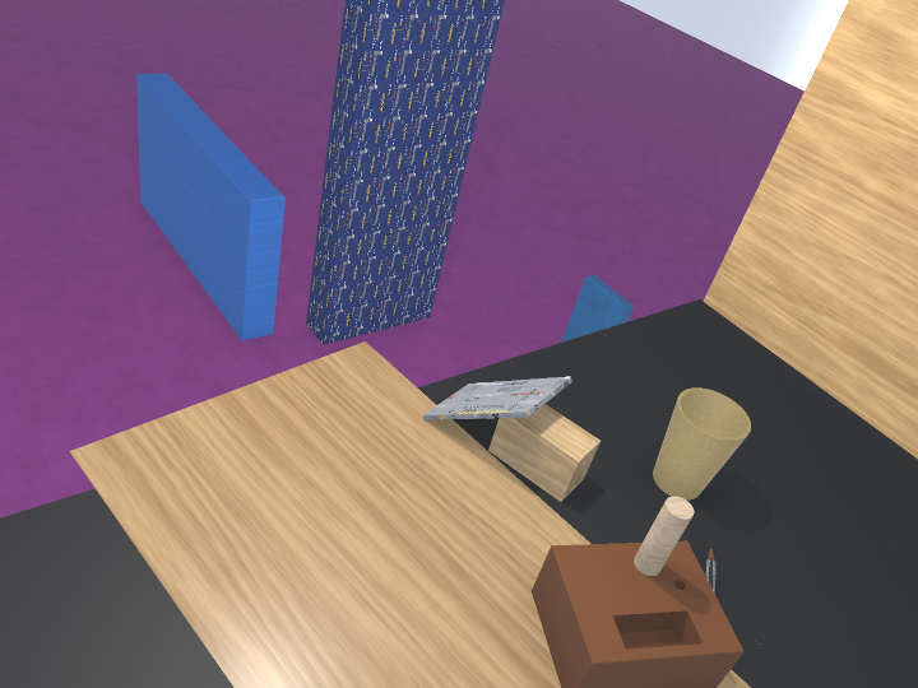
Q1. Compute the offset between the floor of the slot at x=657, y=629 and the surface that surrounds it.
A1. roughly 0.023 meters

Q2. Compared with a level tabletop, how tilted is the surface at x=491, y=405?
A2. roughly 38 degrees

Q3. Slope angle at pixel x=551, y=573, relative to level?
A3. roughly 90 degrees

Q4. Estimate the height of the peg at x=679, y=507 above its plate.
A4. roughly 0.065 meters

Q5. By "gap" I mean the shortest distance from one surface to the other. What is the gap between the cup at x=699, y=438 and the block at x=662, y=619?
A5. roughly 0.100 meters

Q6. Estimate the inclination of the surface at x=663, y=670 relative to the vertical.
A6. roughly 0 degrees

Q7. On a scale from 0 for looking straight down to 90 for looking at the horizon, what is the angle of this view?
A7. roughly 54 degrees

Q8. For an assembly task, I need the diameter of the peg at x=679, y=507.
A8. roughly 0.021 meters

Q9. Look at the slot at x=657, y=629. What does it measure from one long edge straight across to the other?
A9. roughly 0.026 meters

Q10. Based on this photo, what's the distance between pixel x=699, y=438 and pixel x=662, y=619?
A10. roughly 0.177 meters

